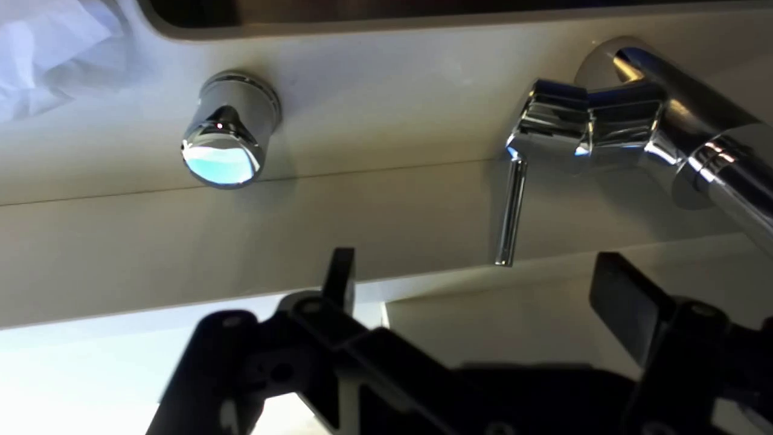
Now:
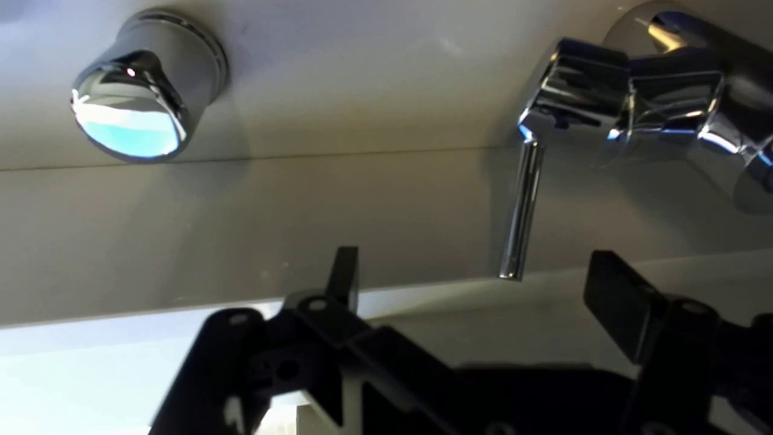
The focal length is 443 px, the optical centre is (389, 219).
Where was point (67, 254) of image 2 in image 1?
[170, 256]
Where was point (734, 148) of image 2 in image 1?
[671, 159]
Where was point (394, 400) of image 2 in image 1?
on the gripper
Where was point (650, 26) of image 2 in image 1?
[614, 58]
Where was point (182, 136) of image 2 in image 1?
[256, 168]
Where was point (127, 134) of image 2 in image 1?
[217, 168]
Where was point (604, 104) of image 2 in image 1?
[571, 129]
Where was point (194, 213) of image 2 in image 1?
[258, 223]
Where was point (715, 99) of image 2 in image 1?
[656, 120]
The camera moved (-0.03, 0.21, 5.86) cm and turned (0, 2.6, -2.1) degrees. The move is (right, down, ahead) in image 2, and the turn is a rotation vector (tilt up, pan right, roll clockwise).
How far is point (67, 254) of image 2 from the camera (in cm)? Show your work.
Match in image 1: (170, 256)
Lens distortion: small
Corrected for the turn = (170, 256) rotated by (0, -2.6, 2.1) degrees = (143, 248)
Shift in x = 143 − 67 = 76 px
Pixels from centre = 143 − 389 = -246 px
Depth = (focal length × move right − pixels from centre × move ahead) ÷ shift = (443 × (-0.03) − (-246) × 5.86) ÷ 76 = (-13.29 − (-1441.56)) ÷ 76 = 1428.27 ÷ 76 = 18.8 cm
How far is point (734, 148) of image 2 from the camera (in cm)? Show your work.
Match in image 1: (671, 159)
Lens distortion: small
Corrected for the turn = (671, 159) rotated by (0, -2.6, 2.1) degrees = (645, 170)
Shift in x = 645 − 734 = -89 px
Pixels from centre = 645 − 389 = 256 px
Depth = (focal length × move right − pixels from centre × move ahead) ÷ shift = (443 × (-0.03) − 256 × 5.86) ÷ (-89) = (-13.29 − 1500.16) ÷ (-89) = -1513.45 ÷ (-89) = 17.0 cm
